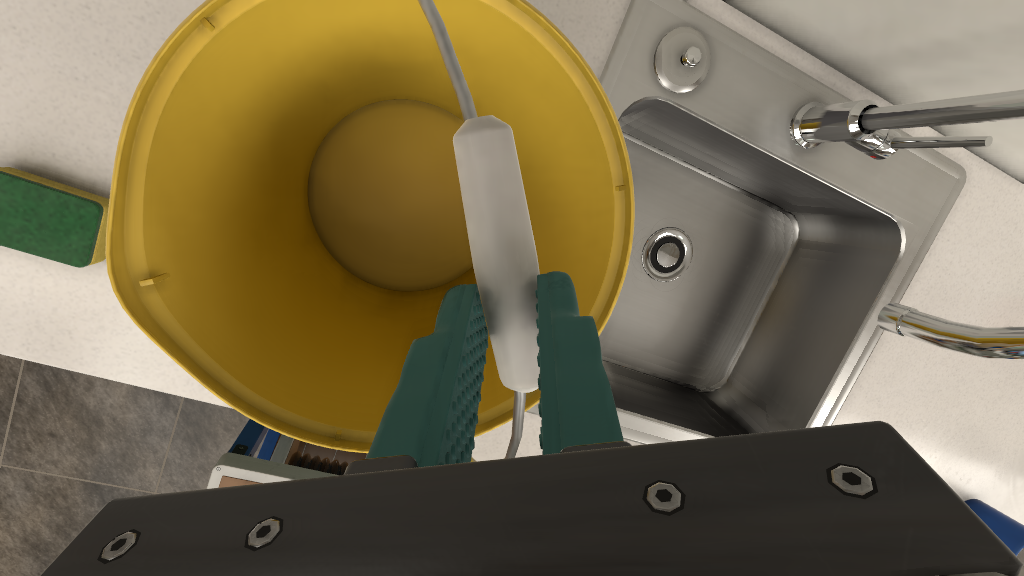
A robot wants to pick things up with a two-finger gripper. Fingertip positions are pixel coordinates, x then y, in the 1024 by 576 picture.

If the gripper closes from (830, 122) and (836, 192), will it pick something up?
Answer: No

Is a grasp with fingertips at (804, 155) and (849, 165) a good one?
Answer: No

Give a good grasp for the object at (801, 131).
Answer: [[832, 156], [846, 87]]

